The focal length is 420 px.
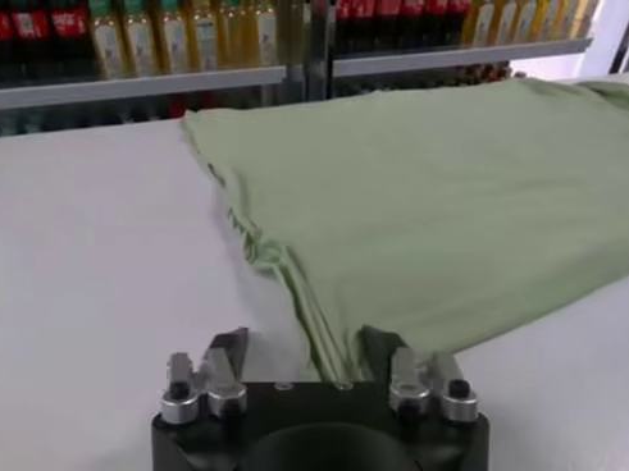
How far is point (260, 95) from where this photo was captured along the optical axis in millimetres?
1217

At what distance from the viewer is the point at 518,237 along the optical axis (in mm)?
316

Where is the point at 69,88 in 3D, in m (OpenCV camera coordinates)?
(-0.531, -0.318, 0.875)

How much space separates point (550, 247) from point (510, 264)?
40 millimetres

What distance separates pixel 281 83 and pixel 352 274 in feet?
3.02

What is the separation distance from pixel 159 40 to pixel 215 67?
137 mm

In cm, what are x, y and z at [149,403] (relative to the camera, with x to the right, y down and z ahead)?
(-7.7, 7.8, 18.8)

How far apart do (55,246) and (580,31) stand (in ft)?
5.16

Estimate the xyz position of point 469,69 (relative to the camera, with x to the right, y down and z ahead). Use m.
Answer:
(0.516, -0.556, 1.470)

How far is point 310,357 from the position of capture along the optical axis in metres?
0.23

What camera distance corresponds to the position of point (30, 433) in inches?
6.74

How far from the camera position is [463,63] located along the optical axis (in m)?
1.22

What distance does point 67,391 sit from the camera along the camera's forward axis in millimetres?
190

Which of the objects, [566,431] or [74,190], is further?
[74,190]

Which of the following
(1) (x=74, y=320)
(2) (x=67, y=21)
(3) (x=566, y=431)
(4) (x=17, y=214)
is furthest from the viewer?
(2) (x=67, y=21)

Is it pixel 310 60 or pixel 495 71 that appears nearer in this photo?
pixel 310 60

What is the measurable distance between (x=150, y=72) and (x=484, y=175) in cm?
82.4

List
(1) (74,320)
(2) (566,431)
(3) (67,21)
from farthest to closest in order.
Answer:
(3) (67,21)
(1) (74,320)
(2) (566,431)

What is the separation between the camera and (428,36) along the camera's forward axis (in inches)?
46.40

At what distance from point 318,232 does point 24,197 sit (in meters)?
0.25

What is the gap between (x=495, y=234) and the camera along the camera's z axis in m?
0.32

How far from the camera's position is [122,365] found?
20.5 centimetres

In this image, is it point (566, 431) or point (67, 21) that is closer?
point (566, 431)
